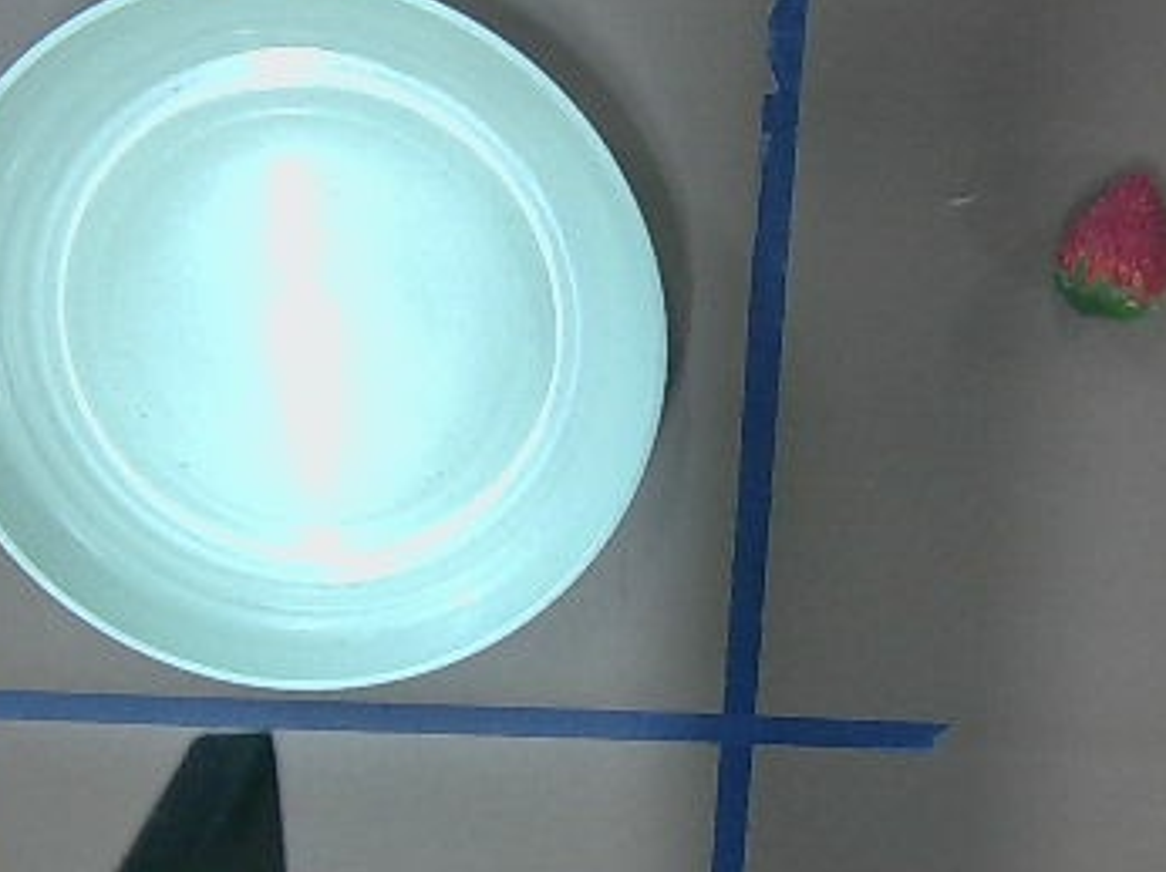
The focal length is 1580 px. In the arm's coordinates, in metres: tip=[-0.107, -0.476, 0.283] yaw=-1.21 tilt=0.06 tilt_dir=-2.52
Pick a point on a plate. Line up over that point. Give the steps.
Plate: pixel (288, 324)
Where the gripper would land: (682, 254)
Error right in the picture ≈ -0.109 m
Error up in the picture ≈ -0.017 m
Picture right, in the arm's axes = (cos(yaw), sin(yaw)) = (cos(-1.21), sin(-1.21)) = (0.353, -0.936)
Picture up, in the arm's axes = (-sin(yaw), cos(yaw)) = (0.936, 0.353)
Move = error right × picture right + error up × picture up = -0.109 × (0.353, -0.936) + (-0.017) × (0.936, 0.353) = (-0.054, 0.096) m
Goal = tip + move = (-0.107, -0.476) + (-0.054, 0.096) = (-0.161, -0.380) m
Length of the move = √((-0.054)² + 0.096²) = 0.110 m
Lined up before the move (within 0.02 m)? 0.110 ≥ 0.02, so no
